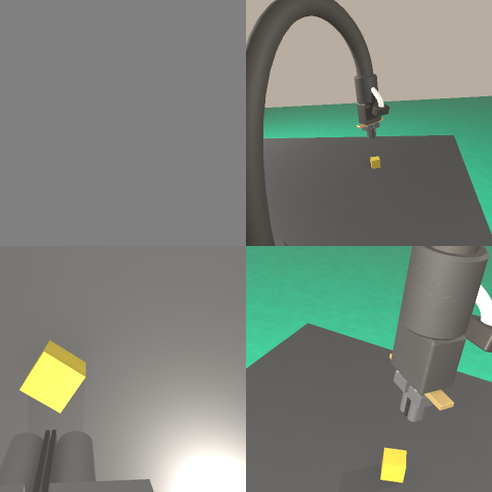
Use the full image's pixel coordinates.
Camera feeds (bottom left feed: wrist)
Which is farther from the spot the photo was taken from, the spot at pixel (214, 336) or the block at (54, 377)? The spot at pixel (214, 336).
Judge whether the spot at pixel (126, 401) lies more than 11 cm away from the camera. Yes.
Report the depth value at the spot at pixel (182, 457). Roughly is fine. About 23 cm.
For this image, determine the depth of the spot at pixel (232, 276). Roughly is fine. About 19 cm.
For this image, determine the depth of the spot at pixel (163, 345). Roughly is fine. About 20 cm.
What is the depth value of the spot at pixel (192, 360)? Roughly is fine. About 20 cm.
